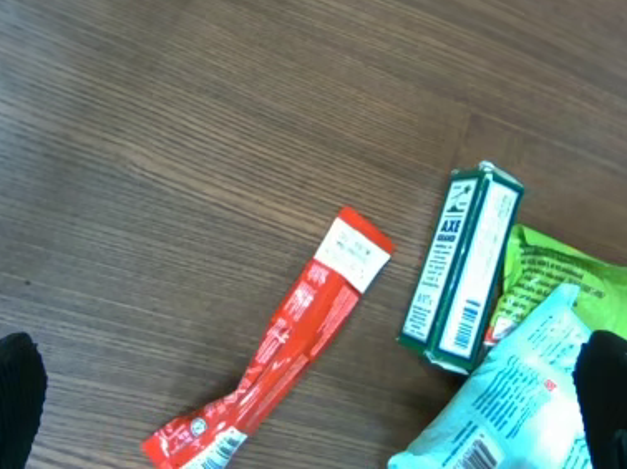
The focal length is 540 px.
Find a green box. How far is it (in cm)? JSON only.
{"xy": [450, 312], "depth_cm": 24.9}
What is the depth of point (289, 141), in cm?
27.3
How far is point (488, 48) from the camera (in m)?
0.312
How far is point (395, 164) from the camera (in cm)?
28.7
